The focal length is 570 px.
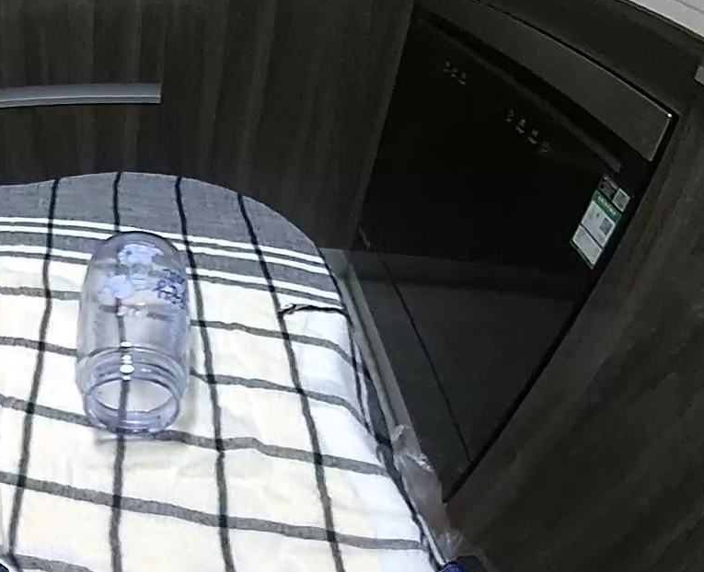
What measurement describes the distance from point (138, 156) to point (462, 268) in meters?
0.61

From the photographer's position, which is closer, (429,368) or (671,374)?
(671,374)

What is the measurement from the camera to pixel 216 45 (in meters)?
0.90

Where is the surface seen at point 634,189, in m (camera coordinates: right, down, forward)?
(0.261, -0.099, 0.469)

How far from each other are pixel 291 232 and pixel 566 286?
11.24 inches

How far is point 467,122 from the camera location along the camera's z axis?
75.8 centimetres

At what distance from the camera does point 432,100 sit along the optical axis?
33.47 inches

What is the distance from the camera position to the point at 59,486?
262mm

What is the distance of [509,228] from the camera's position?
26.40 inches

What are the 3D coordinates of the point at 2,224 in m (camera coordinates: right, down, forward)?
(-0.305, -0.069, 0.435)

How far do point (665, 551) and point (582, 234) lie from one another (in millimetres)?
303

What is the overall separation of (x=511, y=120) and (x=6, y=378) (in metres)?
0.60

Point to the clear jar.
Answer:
(135, 334)

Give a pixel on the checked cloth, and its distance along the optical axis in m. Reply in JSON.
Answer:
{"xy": [216, 559], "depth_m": 0.256}

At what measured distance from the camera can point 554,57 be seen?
0.57 m

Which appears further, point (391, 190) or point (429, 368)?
point (391, 190)

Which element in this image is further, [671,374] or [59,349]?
[671,374]

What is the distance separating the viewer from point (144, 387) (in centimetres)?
29.3

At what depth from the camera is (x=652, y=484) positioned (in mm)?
420
